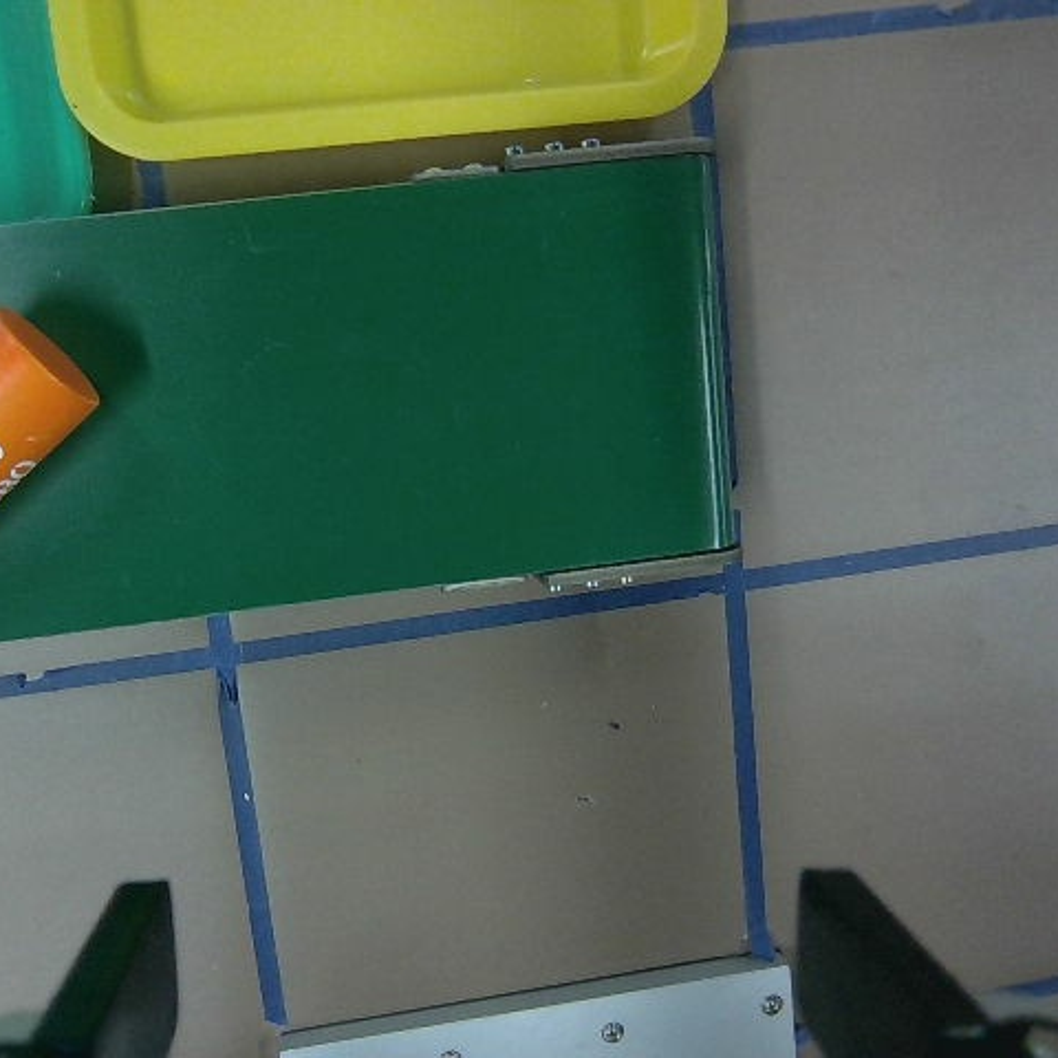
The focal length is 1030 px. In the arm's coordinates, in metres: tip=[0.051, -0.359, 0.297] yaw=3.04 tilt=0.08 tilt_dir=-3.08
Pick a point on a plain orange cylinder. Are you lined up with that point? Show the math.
Plain orange cylinder: at (5, 397)
Going straight down, the gripper lands at: (378, 594)
Offset right in the picture ≈ -0.128 m
Offset up in the picture ≈ 0.086 m
Picture right, in the arm's axes = (cos(yaw), sin(yaw)) = (cos(3.04), sin(3.04)) = (-0.995, 0.101)
Picture up, in the arm's axes = (-sin(yaw), cos(yaw)) = (-0.101, -0.995)
Move = offset right × picture right + offset up × picture up = -0.128 × (-0.995, 0.101) + 0.086 × (-0.101, -0.995) = (0.119, -0.098) m
New position = tip + move = (0.051, -0.359) + (0.119, -0.098) = (0.170, -0.457) m
Distance to move = √(0.119² + (-0.098)²) = 0.154 m
Lined up (within 0.02 m)? 0.154 ≥ 0.02, so no
